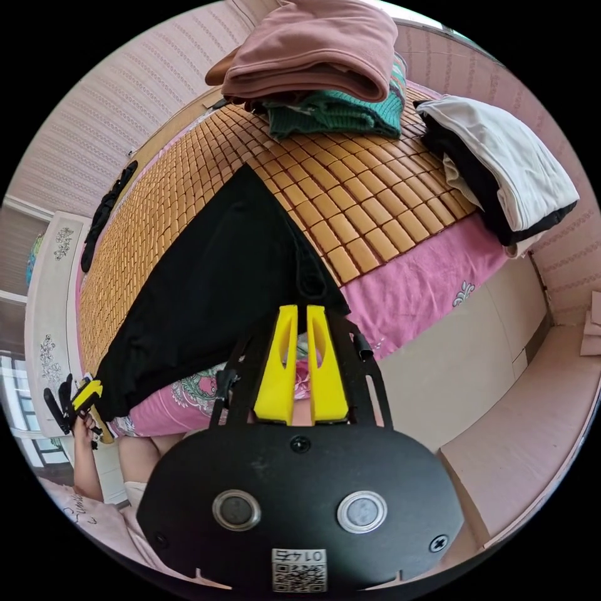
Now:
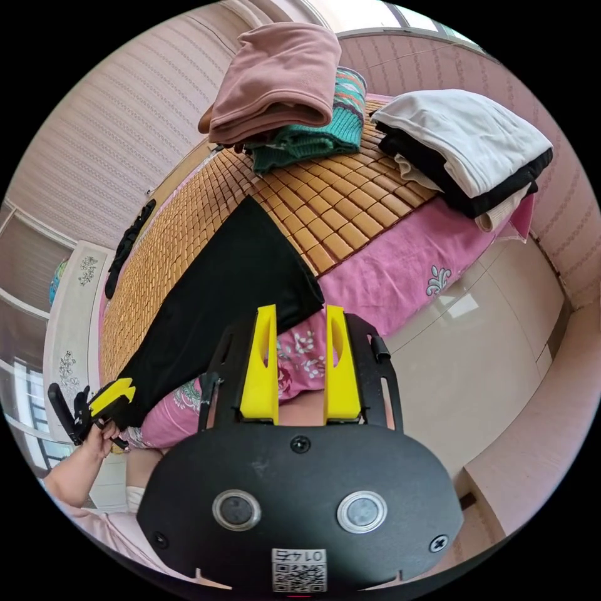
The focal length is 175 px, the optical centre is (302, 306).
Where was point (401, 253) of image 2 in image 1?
[443, 265]
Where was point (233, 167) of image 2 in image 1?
[238, 126]
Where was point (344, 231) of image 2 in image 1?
[388, 228]
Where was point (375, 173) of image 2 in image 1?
[419, 169]
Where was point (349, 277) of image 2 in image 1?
[392, 281]
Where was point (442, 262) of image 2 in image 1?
[471, 278]
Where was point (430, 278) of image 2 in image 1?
[459, 292]
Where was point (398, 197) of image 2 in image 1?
[443, 203]
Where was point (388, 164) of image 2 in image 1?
[431, 161]
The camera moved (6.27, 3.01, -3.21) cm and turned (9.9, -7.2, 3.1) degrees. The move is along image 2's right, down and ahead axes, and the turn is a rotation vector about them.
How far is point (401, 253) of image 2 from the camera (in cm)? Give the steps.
Match in image 1: (443, 265)
Lens distortion: too large to triangulate
Depth ≈ 17.3 cm
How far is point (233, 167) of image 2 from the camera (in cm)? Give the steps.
Match in image 1: (238, 126)
Lens distortion: too large to triangulate
Depth ≈ 40.5 cm
